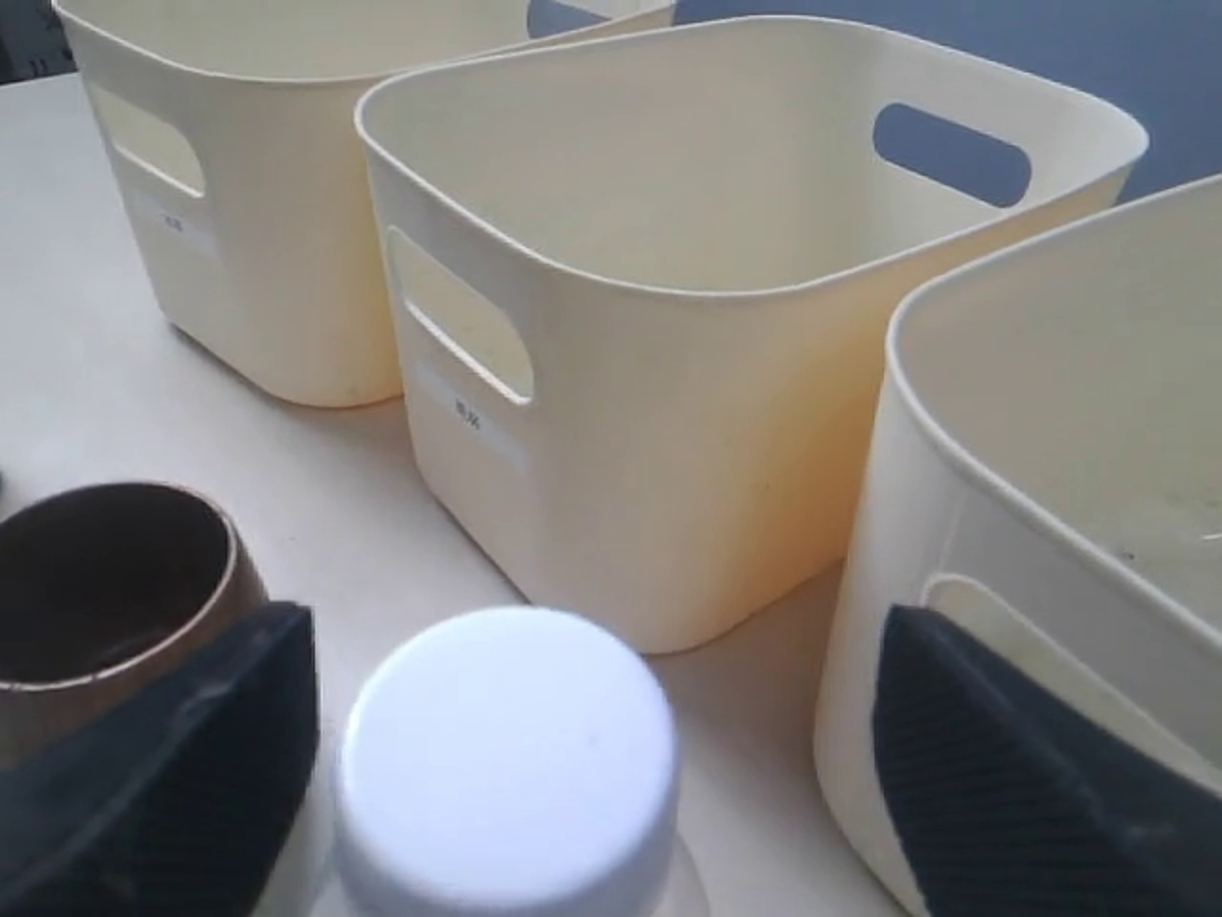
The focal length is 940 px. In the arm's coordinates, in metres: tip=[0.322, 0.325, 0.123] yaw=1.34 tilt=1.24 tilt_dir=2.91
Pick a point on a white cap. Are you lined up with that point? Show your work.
White cap: at (506, 755)
Where the gripper would land if lowered vertically: (604, 668)
Gap right in the picture ≈ -0.010 m
Gap up in the picture ≈ -0.017 m
Picture right, in the arm's axes = (cos(yaw), sin(yaw)) = (cos(1.34), sin(1.34)) = (0.229, 0.973)
Picture up, in the arm's axes = (-sin(yaw), cos(yaw)) = (-0.973, 0.229)
Move = gap right * picture right + gap up * picture up = -0.010 * (0.229, 0.973) + (-0.017) * (-0.973, 0.229) = (0.014, -0.014) m
Goal = tip + move = (0.322, 0.325) + (0.014, -0.014) = (0.336, 0.311) m
Distance to move = sqrt(0.014^2 + (-0.014)^2) = 0.01980 m
Lined up (within 0.02 m)? 0.01980 < 0.02, so yes
